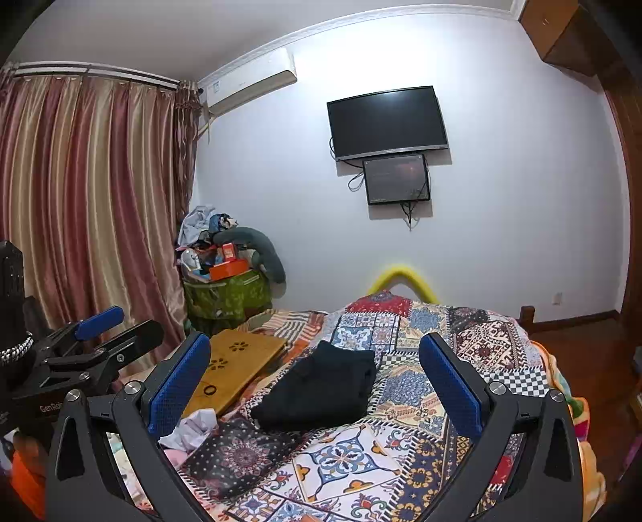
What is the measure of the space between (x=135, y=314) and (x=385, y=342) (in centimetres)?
154.5

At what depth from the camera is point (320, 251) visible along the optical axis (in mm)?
1746

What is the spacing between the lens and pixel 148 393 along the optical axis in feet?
0.22

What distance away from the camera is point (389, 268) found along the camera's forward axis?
1588 millimetres

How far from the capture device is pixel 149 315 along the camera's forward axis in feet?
4.64

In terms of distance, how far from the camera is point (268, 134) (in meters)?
1.68

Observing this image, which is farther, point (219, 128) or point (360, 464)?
point (219, 128)

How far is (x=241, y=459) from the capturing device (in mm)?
376

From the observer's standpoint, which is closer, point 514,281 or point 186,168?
point 514,281

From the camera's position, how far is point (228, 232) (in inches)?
67.60

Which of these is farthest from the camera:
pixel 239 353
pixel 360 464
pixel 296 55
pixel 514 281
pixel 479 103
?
pixel 296 55

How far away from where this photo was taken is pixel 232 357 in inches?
32.87

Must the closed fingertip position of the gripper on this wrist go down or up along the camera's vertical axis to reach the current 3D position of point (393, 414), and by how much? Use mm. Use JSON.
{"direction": "down", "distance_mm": 239}

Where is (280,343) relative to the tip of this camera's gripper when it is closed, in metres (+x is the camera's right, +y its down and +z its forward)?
(-0.128, 0.257, 0.789)

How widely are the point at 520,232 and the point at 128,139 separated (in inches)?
108.85

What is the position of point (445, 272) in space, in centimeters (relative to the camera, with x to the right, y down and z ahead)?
(84.7, 3.6, 144.6)

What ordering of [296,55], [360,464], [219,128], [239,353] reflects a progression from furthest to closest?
[219,128] → [296,55] → [239,353] → [360,464]

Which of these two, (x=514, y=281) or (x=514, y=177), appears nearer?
(x=514, y=177)

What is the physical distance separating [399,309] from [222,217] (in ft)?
4.73

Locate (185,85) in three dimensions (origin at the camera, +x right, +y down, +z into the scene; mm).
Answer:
(-1192, -1679, 1619)

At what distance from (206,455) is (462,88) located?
2.06 m

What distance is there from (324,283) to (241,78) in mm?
1771

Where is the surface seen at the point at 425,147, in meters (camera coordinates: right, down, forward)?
(0.666, -0.706, 1.247)

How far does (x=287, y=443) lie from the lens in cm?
44.1

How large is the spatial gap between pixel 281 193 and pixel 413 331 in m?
1.38

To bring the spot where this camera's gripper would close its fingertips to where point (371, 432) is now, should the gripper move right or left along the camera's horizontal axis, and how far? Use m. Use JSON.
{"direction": "right", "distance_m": 0.101}

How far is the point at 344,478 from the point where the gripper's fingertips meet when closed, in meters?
0.29
